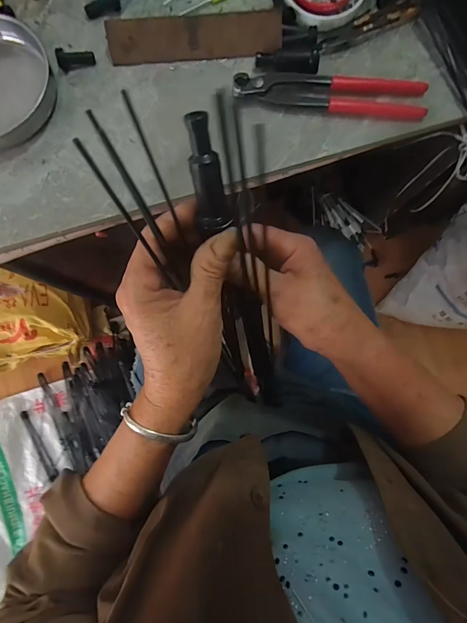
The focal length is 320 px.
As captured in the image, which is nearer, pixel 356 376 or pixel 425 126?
pixel 356 376

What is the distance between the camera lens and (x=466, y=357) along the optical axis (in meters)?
1.118

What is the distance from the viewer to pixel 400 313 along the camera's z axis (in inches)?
41.59

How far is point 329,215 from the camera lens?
1116 millimetres

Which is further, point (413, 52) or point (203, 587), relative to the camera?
point (413, 52)

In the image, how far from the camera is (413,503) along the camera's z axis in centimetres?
20.7

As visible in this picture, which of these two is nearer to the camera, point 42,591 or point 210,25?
point 42,591

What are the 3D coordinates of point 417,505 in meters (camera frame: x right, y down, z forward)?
(0.115, 0.121, 0.205)

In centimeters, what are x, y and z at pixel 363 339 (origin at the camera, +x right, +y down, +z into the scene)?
(9.2, 2.0, 23.0)

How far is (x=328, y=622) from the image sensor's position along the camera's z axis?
16.2 centimetres

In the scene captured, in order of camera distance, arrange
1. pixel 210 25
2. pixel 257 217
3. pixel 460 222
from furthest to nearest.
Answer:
1. pixel 257 217
2. pixel 460 222
3. pixel 210 25

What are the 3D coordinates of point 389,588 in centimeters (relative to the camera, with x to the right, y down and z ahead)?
(8.2, 14.6, 17.3)

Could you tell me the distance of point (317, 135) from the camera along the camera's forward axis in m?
0.344

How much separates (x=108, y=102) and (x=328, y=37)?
0.827ft

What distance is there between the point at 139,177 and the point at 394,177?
0.785 metres

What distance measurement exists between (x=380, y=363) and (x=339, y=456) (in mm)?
144

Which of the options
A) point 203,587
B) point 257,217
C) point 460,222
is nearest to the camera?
point 203,587

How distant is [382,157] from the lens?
0.914 meters

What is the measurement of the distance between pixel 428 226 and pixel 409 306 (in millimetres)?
286

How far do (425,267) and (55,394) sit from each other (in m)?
1.240

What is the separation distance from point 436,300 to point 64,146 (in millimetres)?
1010

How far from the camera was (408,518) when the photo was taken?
0.639 ft

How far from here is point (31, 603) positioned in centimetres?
21.0
